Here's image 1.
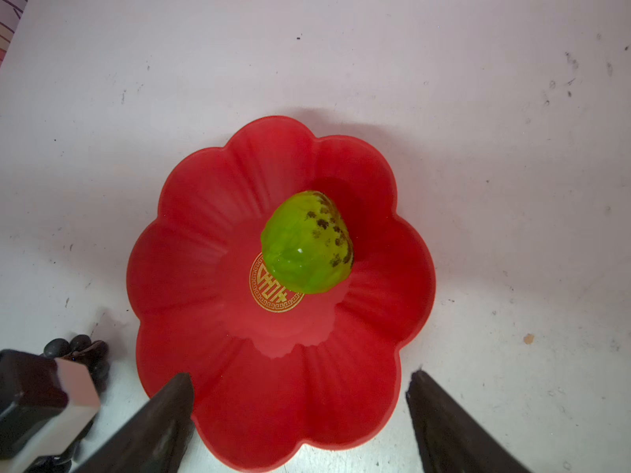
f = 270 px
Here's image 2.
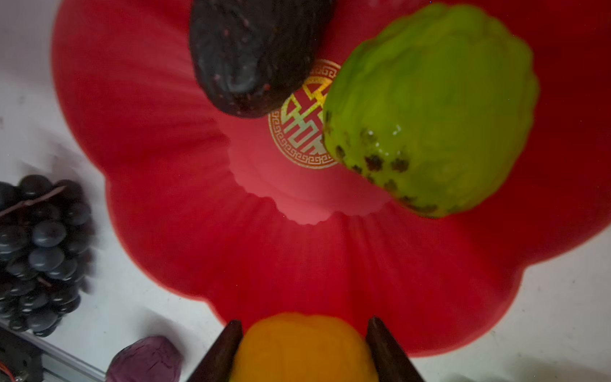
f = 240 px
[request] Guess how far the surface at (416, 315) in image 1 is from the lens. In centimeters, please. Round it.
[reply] The depth is 18 cm.
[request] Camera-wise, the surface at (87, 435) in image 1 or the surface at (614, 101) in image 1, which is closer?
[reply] Going with the surface at (614, 101) in image 1.
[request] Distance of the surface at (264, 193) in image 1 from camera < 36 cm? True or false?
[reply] true
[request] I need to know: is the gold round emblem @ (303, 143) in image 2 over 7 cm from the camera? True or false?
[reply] true
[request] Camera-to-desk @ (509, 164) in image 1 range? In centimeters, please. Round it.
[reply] About 24 cm from the camera.
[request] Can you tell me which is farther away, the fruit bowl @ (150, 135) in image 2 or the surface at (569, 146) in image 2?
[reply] The fruit bowl @ (150, 135) in image 2, I'd say.
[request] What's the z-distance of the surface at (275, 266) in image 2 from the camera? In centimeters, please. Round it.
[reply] Estimated at 16 cm.
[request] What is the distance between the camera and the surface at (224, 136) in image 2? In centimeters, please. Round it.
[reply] Approximately 17 cm.
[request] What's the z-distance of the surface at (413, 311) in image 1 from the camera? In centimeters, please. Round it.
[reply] About 19 cm from the camera.
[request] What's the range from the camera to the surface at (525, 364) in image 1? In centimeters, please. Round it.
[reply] It's about 21 cm away.
